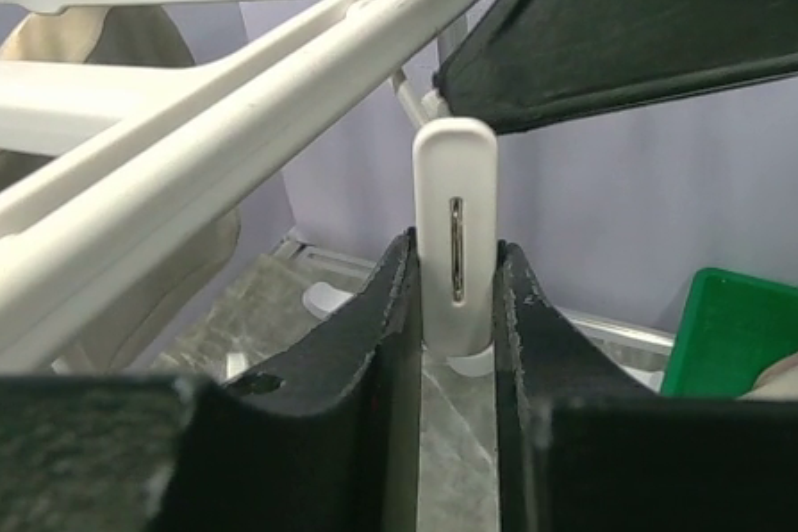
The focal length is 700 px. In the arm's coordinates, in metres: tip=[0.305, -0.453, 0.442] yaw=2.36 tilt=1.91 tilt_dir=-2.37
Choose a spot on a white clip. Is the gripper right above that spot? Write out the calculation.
White clip: pixel (456, 188)
Spot straight below the gripper: (466, 255)
Offset right in the picture ≈ 0.001 m
Offset up in the picture ≈ -0.015 m (as if seen from straight overhead; perspective puts the point's pixel above the landing spot)
Picture right, in the arm's axes = (cos(yaw), sin(yaw)) = (cos(2.36), sin(2.36)) = (-0.710, 0.704)
Picture up, in the arm's axes = (-sin(yaw), cos(yaw)) = (-0.704, -0.710)
Move = offset right * picture right + offset up * picture up = 0.001 * (-0.710, 0.704) + (-0.015) * (-0.704, -0.710) = (0.010, 0.011) m
Target = tip + move = (0.305, -0.453) + (0.010, 0.011) = (0.315, -0.442) m
Length of the move = sqrt(0.010^2 + 0.011^2) = 0.015 m
Lined up (within 0.02 m)? 0.015 < 0.02, so yes
